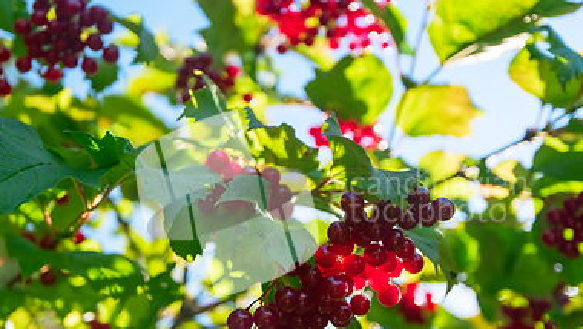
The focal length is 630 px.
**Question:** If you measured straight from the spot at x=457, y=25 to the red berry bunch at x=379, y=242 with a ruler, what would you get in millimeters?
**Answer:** 160

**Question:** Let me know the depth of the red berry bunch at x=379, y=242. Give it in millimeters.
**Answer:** 243

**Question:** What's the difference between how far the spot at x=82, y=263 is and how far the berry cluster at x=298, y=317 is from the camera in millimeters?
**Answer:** 73

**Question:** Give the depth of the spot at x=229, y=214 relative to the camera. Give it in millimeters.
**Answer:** 238

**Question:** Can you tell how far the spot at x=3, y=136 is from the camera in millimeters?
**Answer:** 229

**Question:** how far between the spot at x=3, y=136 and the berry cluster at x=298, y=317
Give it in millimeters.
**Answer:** 125

